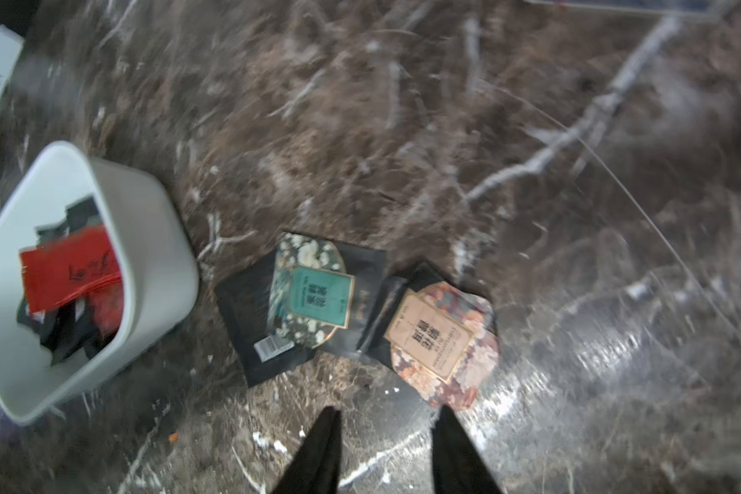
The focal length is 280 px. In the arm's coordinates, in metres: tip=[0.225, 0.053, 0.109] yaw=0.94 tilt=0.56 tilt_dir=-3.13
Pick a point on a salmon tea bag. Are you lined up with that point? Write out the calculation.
Salmon tea bag: at (437, 341)
Spot straight below the gripper: (435, 334)
Gap right in the image ~ 0.002 m
Gap up in the image ~ -0.004 m
Image right, in the arm's axes = (cos(yaw), sin(yaw)) = (cos(0.94), sin(0.94)) = (0.590, 0.808)
Image up, in the arm's axes = (-sin(yaw), cos(yaw)) = (-0.808, 0.590)
Move = gap right * image right + gap up * image up = 0.002 * (0.590, 0.808) + (-0.004) * (-0.808, 0.590) = (0.004, -0.001) m
New position = tip + move = (0.225, 0.053) + (0.004, -0.001) = (0.229, 0.052) m
Distance to move = sqrt(0.004**2 + (-0.001)**2) = 0.004 m
Lined up (within 0.02 m)? 0.004 < 0.02, so yes
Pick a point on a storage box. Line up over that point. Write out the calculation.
Storage box: at (151, 242)
Spot straight below the gripper: (435, 334)
Gap right in the image ~ -0.220 m
Gap up in the image ~ 0.056 m
Image right, in the arm's axes = (cos(yaw), sin(yaw)) = (cos(0.94), sin(0.94)) = (0.590, 0.808)
Image up, in the arm's axes = (-sin(yaw), cos(yaw)) = (-0.808, 0.590)
Move = gap right * image right + gap up * image up = -0.220 * (0.590, 0.808) + 0.056 * (-0.808, 0.590) = (-0.175, -0.145) m
New position = tip + move = (0.225, 0.053) + (-0.175, -0.145) = (0.050, -0.092) m
Distance to move = sqrt((-0.175)**2 + (-0.145)**2) = 0.227 m
Lined up before moving (within 0.02 m)? 0.227 >= 0.02, so no
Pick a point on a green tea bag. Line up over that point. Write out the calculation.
Green tea bag: at (317, 298)
Spot straight below the gripper: (435, 334)
Gap right in the image ~ -0.088 m
Gap up in the image ~ 0.017 m
Image right, in the arm's axes = (cos(yaw), sin(yaw)) = (cos(0.94), sin(0.94)) = (0.590, 0.808)
Image up, in the arm's axes = (-sin(yaw), cos(yaw)) = (-0.808, 0.590)
Move = gap right * image right + gap up * image up = -0.088 * (0.590, 0.808) + 0.017 * (-0.808, 0.590) = (-0.066, -0.061) m
New position = tip + move = (0.225, 0.053) + (-0.066, -0.061) = (0.159, -0.008) m
Distance to move = sqrt((-0.066)**2 + (-0.061)**2) = 0.090 m
Lined up before moving (within 0.02 m)? 0.090 >= 0.02, so no
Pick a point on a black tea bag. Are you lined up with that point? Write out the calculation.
Black tea bag: at (246, 311)
Spot straight below the gripper: (435, 334)
Gap right in the image ~ -0.159 m
Gap up in the image ~ 0.001 m
Image right, in the arm's axes = (cos(yaw), sin(yaw)) = (cos(0.94), sin(0.94)) = (0.590, 0.808)
Image up, in the arm's axes = (-sin(yaw), cos(yaw)) = (-0.808, 0.590)
Move = gap right * image right + gap up * image up = -0.159 * (0.590, 0.808) + 0.001 * (-0.808, 0.590) = (-0.095, -0.128) m
New position = tip + move = (0.225, 0.053) + (-0.095, -0.128) = (0.130, -0.075) m
Distance to move = sqrt((-0.095)**2 + (-0.128)**2) = 0.159 m
Lined up (within 0.02 m)? 0.159 >= 0.02, so no
